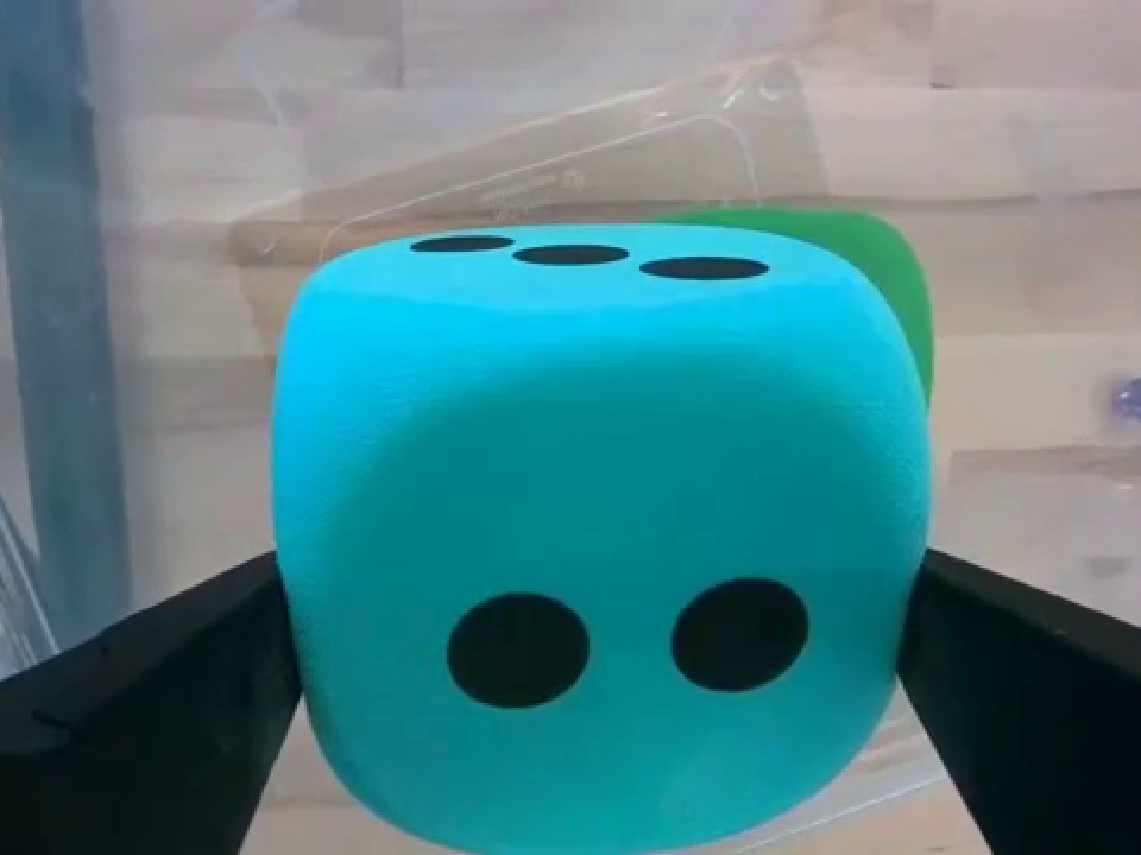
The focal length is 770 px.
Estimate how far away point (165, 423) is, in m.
0.259
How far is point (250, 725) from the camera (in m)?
0.085
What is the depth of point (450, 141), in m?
0.259
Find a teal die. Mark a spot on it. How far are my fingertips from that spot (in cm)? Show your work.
Where the fingertips would meet: at (603, 568), depth: about 11.0 cm
Teal die: at (602, 466), depth: about 8.2 cm
Forward = object depth - fingertip depth = 8.2 - 11.0 = -2.8 cm
Right of the fingertips: about -0.3 cm
Down from the fingertips: about -1.6 cm
Straight-line distance = sqrt(forward^2 + right^2 + down^2) = sqrt((-2.8)^2 + (-0.3)^2 + (-1.6)^2) = 3.2 cm
